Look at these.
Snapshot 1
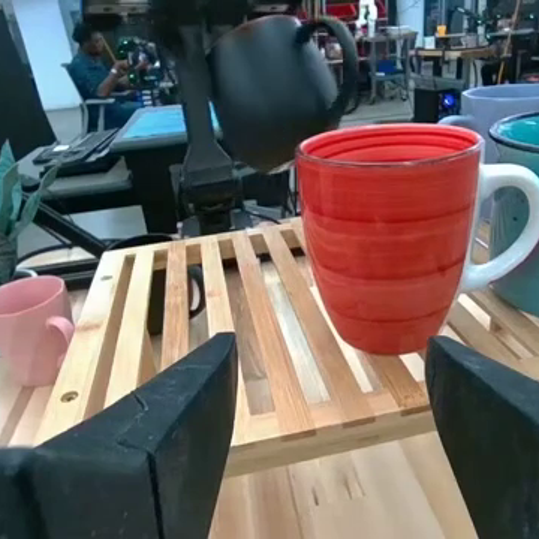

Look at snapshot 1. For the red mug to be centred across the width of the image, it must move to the left.
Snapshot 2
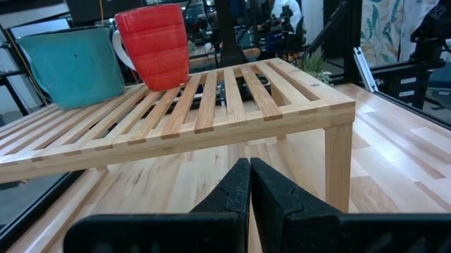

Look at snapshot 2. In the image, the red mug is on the left.
